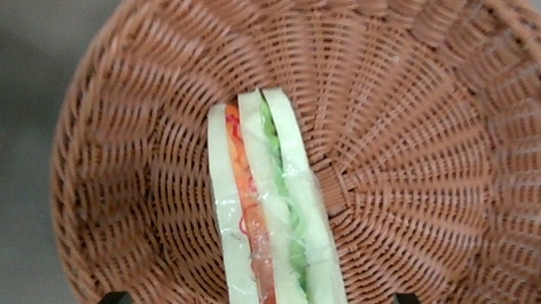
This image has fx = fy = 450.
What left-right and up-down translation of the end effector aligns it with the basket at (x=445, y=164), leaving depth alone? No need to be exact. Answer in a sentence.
The lateral and vertical move bringing the gripper in line with the basket at (x=445, y=164) is 10 centimeters to the right and 3 centimeters up.
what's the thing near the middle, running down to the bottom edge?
it's a wrapped sandwich with pale bread and orange and green fillings.
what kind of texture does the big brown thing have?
a woven, wicker-like texture
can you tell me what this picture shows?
it's a view from above of a sandwich in clear wrapping sitting in a round brown wicker basket.
